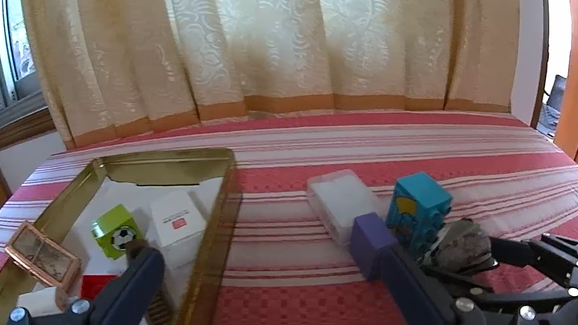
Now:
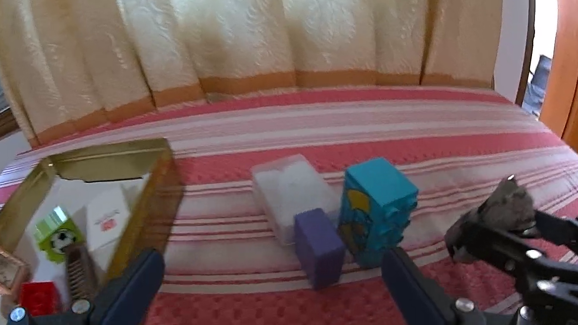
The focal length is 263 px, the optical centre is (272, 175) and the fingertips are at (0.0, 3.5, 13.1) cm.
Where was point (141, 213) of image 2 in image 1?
[217, 213]
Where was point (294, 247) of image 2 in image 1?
[349, 246]
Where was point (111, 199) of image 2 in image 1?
[179, 200]
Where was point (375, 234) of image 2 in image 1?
[418, 233]
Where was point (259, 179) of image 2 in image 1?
[314, 188]
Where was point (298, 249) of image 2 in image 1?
[353, 248]
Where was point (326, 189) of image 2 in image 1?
[374, 199]
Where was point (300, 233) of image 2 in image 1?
[359, 232]
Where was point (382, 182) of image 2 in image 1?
[426, 190]
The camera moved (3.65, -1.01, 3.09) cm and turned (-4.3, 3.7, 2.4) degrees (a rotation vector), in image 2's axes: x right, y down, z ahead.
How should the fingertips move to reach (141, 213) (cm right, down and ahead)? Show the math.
In image 1: (217, 213)
Lens distortion: too large to triangulate
Depth ≈ 16.1 cm
Right of the camera ≈ -8.8 cm
Down from the camera ≈ 2.6 cm
Offset = (right, down, depth) − fingertips = (-8.8, 2.6, 16.1) − (0.0, 3.5, 13.1) = (-8.8, -0.9, 3.0) cm
Between the fingers? no
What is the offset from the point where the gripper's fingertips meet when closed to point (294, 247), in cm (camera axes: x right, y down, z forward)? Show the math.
In image 1: (349, 246)
Lens distortion: too large to triangulate
Depth ≈ 19.0 cm
Right of the camera ≈ 1.7 cm
Down from the camera ≈ 5.4 cm
Offset = (right, down, depth) − fingertips = (1.7, 5.4, 19.0) − (0.0, 3.5, 13.1) = (1.7, 1.9, 5.9) cm
Between the fingers? no
